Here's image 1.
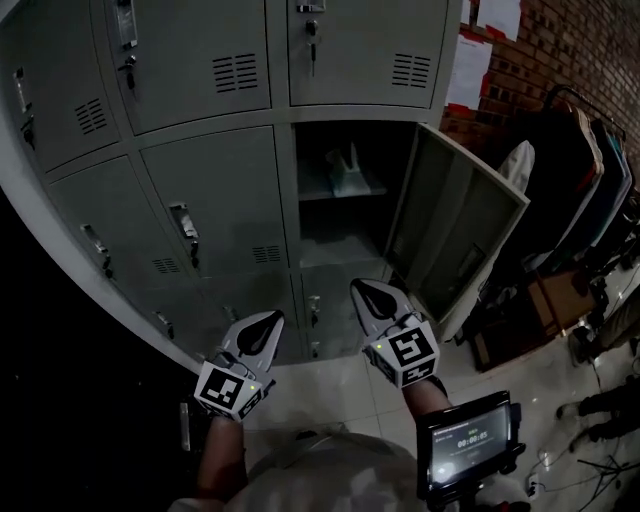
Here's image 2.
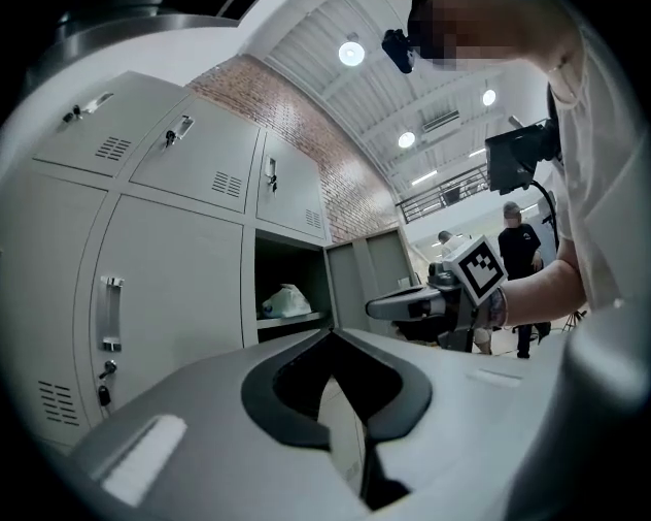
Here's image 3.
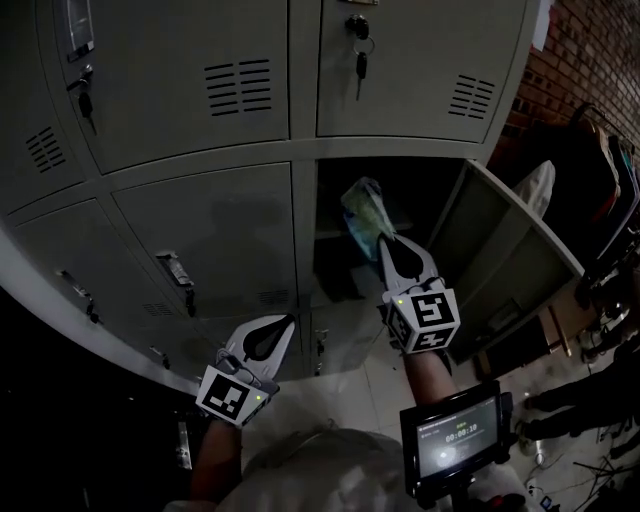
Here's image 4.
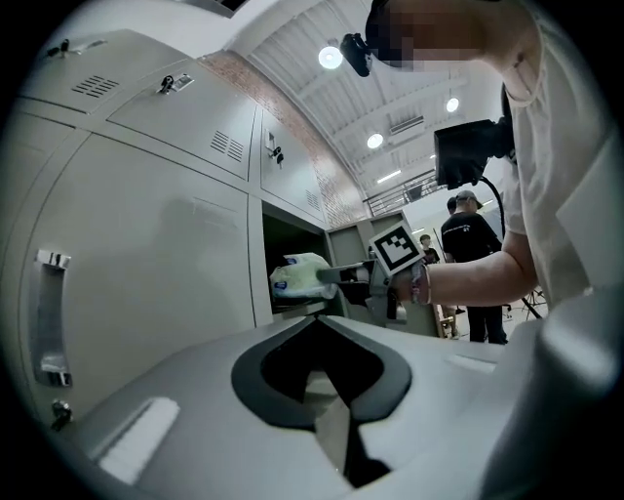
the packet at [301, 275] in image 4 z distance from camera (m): 0.3
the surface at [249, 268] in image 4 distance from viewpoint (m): 0.2
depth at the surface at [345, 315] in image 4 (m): 0.4
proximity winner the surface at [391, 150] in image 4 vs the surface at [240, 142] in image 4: surface at [240, 142] in image 4
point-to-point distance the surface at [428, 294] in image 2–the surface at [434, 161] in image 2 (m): 5.9
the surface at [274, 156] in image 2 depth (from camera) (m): 0.5
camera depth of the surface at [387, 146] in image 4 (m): 3.9
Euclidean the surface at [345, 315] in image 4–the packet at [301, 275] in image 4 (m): 0.2
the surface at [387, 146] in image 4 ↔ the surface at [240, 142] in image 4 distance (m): 5.4
